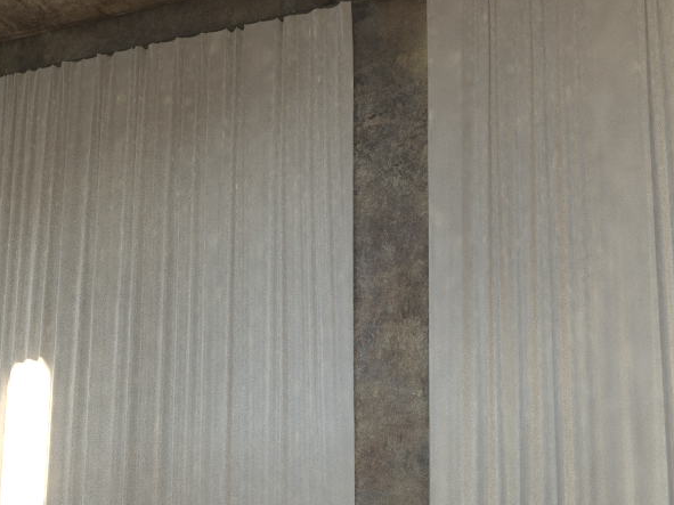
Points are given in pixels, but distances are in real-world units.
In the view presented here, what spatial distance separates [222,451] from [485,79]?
5.38 meters

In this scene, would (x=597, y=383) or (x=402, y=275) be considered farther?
(x=402, y=275)

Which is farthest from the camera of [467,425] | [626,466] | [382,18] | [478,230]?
[382,18]

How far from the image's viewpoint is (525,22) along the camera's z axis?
12.4 m

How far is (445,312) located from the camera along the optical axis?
1147cm

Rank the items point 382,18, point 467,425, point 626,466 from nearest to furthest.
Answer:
point 626,466, point 467,425, point 382,18

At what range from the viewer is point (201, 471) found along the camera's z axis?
465 inches

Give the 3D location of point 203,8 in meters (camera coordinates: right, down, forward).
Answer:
(-1.78, -3.22, 14.42)

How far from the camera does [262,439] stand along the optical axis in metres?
11.7

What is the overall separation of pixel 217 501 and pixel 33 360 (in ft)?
11.1

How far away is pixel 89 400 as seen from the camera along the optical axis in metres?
12.7

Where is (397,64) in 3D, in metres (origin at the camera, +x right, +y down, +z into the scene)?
(0.76, -2.28, 13.02)

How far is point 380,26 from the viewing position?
13296mm

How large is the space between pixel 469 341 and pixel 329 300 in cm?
180

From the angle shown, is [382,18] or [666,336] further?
[382,18]

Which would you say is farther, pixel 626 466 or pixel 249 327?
pixel 249 327

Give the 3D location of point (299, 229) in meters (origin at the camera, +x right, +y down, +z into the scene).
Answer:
(-0.45, -0.26, 12.48)

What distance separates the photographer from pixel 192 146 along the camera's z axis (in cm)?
1352

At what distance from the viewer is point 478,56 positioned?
12.4m

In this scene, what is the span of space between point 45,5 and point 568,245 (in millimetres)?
8094

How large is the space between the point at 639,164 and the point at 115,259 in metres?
6.63

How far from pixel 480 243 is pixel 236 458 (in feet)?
12.5

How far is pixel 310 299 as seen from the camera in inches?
477
